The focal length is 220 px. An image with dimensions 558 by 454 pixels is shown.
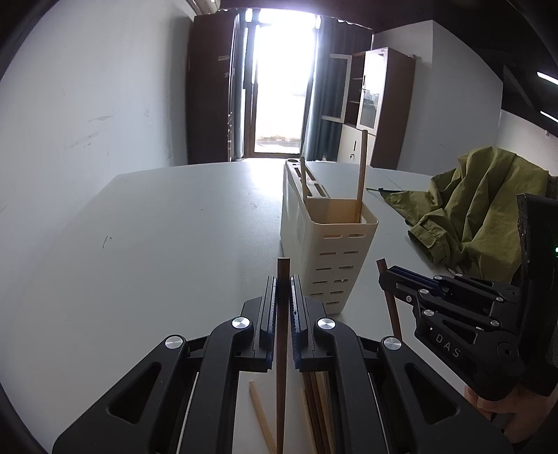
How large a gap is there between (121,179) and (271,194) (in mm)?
624

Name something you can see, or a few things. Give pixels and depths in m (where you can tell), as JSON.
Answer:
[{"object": "crumpled olive-green jacket", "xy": [481, 209]}, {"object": "white table", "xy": [157, 227], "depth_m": 0.439}, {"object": "cream slotted utensil holder", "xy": [330, 251], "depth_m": 0.220}, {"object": "dark brown chopstick", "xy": [280, 353], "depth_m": 0.114}]

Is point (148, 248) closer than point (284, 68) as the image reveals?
Yes

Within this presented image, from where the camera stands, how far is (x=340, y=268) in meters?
0.24

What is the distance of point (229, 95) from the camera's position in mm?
1699

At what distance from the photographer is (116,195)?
555mm

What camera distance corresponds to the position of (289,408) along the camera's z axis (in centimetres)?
18.7

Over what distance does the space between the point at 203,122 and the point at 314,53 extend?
1864mm

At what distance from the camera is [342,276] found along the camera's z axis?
24.7cm

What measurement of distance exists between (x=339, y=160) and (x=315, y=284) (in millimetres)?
2915

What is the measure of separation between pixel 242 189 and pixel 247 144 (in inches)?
105.56

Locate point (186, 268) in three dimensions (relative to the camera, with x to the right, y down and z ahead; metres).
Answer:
(-0.170, 0.062, 0.353)

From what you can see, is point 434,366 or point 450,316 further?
point 434,366

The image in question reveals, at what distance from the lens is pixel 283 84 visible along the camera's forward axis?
2538 mm

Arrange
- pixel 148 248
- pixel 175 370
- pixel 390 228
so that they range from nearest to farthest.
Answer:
1. pixel 175 370
2. pixel 148 248
3. pixel 390 228

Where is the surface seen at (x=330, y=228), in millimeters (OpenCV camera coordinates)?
(47, -5, 203)

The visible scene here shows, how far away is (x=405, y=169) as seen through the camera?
6.780ft

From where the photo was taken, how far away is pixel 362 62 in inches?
73.25
